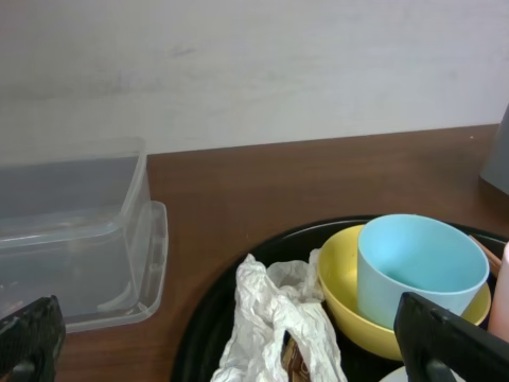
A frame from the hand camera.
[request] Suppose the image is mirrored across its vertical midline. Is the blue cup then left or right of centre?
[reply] left
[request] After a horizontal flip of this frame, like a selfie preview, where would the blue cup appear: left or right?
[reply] left
